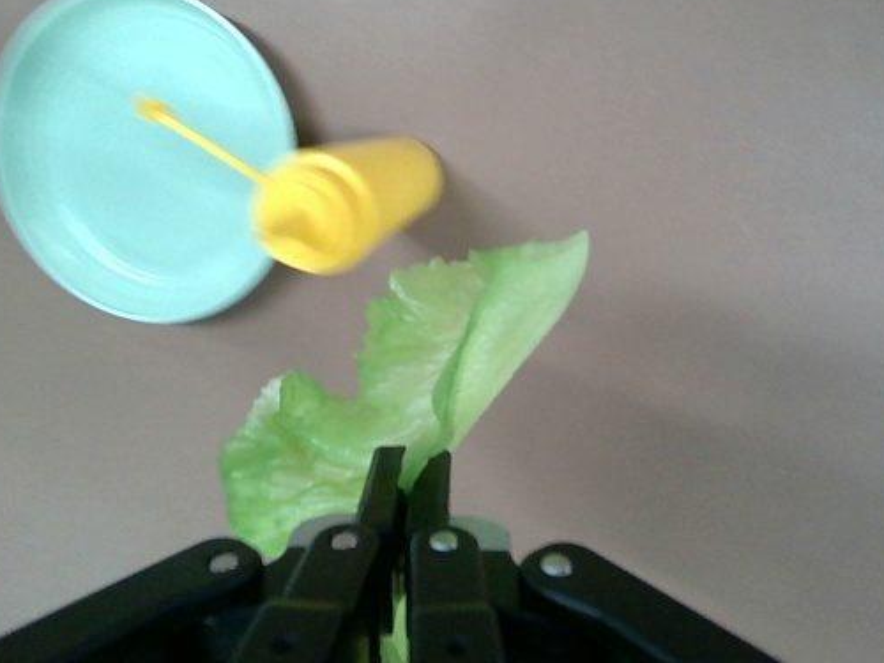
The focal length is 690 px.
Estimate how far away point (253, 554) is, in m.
0.113
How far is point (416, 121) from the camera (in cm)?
39.0
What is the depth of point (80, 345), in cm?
46.5
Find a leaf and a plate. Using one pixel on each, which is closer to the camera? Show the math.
Leaf: at (453, 327), depth ≈ 18.4 cm
Plate: at (124, 211), depth ≈ 43.0 cm
Compare the depths: 18.4 < 43.0
Closer: leaf
